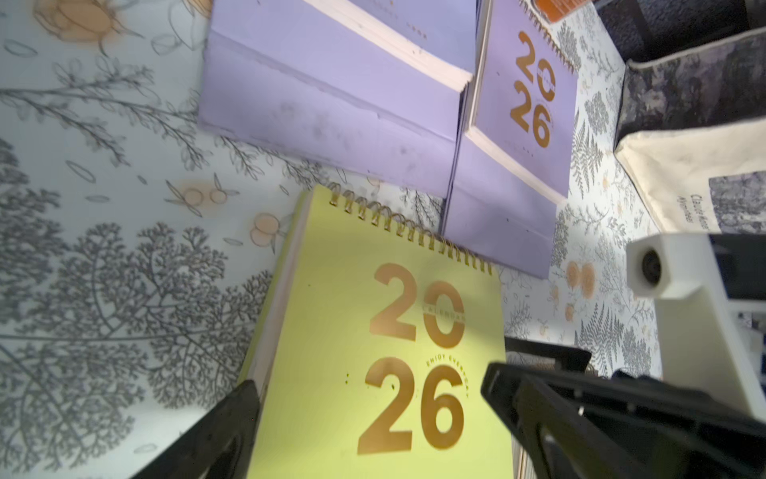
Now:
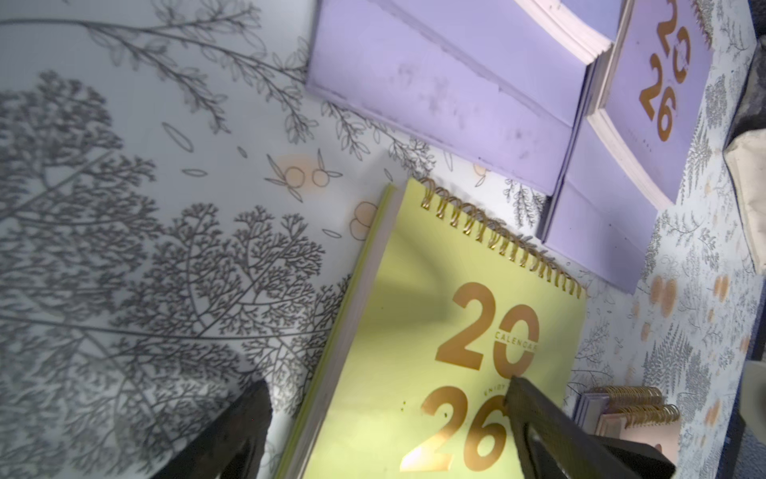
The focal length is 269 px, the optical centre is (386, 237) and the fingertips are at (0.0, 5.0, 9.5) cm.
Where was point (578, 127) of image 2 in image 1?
[460, 141]
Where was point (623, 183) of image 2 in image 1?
[513, 184]
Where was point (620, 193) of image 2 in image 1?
[513, 192]
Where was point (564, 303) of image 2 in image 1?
[478, 278]
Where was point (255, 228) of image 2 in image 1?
[157, 241]
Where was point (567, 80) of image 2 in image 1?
[444, 105]
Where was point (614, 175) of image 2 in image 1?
[502, 177]
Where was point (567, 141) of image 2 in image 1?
[452, 153]
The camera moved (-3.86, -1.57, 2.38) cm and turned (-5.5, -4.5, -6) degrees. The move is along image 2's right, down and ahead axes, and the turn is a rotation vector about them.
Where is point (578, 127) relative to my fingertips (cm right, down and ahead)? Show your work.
Same point in image 1: (460, 141)
Lens distortion: small
With the camera's turn undone = (460, 141) rotated by (5.5, 4.5, 6) degrees = (499, 118)
Shift in x = 499 - 578 = -79 px
Pixels from centre = 499 - 386 = 113 px
Depth = (focal length * move right - pixels from centre * move ahead) / shift = (269 * (-3.86) - 113 * 2.38) / (-79) = (-1038.34 - 268.94) / (-79) = -1307.28 / (-79) = 16.5 cm
Right of the camera ≈ 11.7 cm
Down from the camera ≈ -6.4 cm
From the fingertips = (right, down, depth) - fingertips = (11.7, -6.4, 16.5) - (0.0, 5.0, 9.5) = (11.7, -11.4, 7.0) cm
If I closed now, would that point be between the fingertips? no
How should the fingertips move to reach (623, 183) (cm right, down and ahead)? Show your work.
Same point in image 1: (513, 184)
Lens distortion: small
With the camera's turn undone = (513, 184) rotated by (5.5, 4.5, 6) degrees = (550, 169)
Shift in x = 550 - 623 = -73 px
Pixels from centre = 550 - 386 = 164 px
Depth = (focal length * move right - pixels from centre * move ahead) / shift = (269 * (-3.86) - 164 * 2.38) / (-73) = (-1038.34 - 390.32) / (-73) = -1428.66 / (-73) = 19.6 cm
Right of the camera ≈ 17.3 cm
Down from the camera ≈ -3.7 cm
From the fingertips = (right, down, depth) - fingertips = (17.3, -3.7, 19.6) - (0.0, 5.0, 9.5) = (17.3, -8.7, 10.1) cm
If I closed now, would that point be between the fingertips? no
